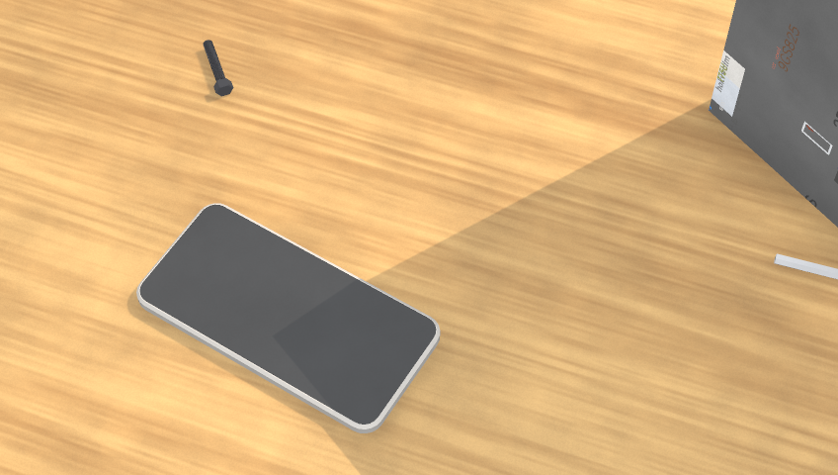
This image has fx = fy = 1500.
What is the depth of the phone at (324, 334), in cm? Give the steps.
Actual span ≈ 15.3 cm
Edge pixels: (171, 245), (409, 384)
Apparent span = √((409 − 171)² + (384 − 245)²) = 276 px
Distance from the camera = focal length × actual span ÷ apparent span = 1500 × 15.3 ÷ 276 = 83.2 cm
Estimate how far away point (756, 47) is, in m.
0.79
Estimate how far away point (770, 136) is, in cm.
82.4
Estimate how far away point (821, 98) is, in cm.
76.6
